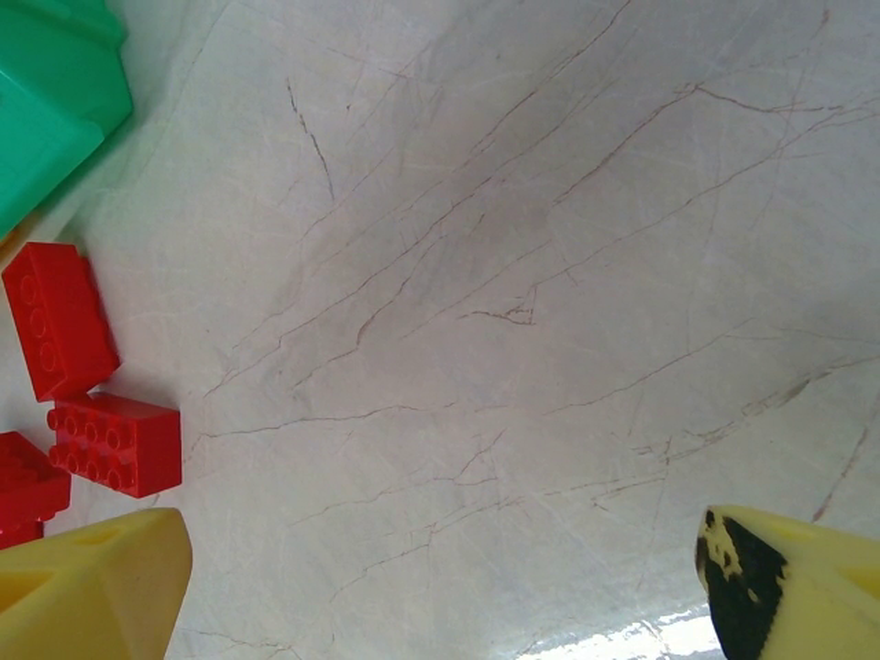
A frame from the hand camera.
lateral correction for the green plastic bin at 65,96:
Left 0.133m.
the long red plastic brick at 69,349 sideways distance from gripper:
Left 0.155m.
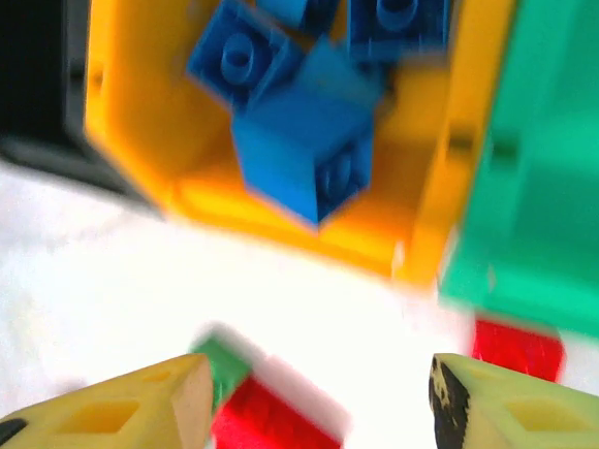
lateral correction for the blue brick at 241,58:
Left 0.029m.
the orange bin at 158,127 sideways distance from gripper:
Left 0.060m.
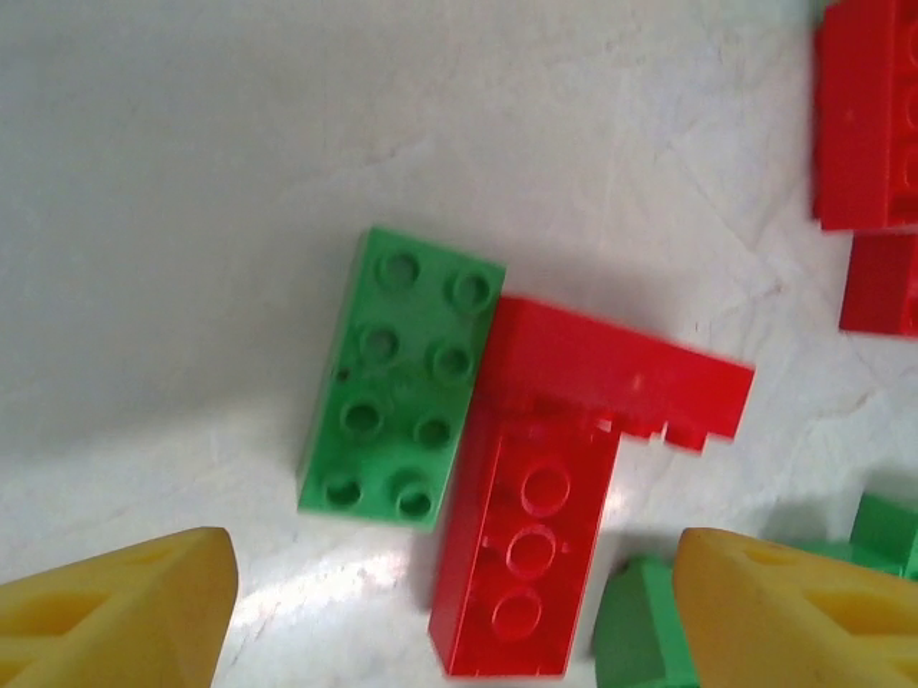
lateral correction for the studs-up green brick at 422,300:
Left 0.007m.
the green lego at 884,529 sideways distance from gripper:
Right 0.143m.
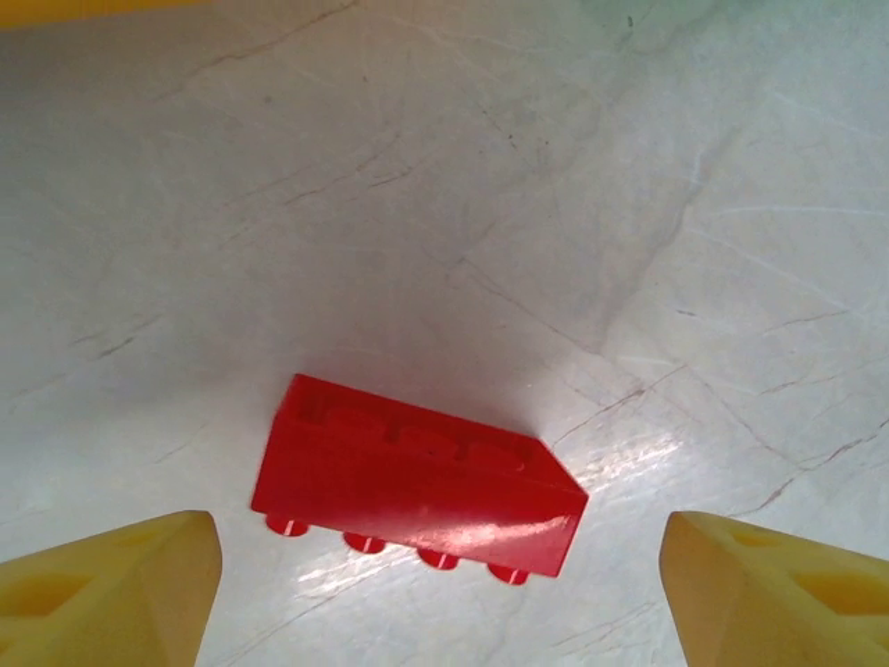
lateral correction for the wider red lego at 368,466:
Left 0.013m.
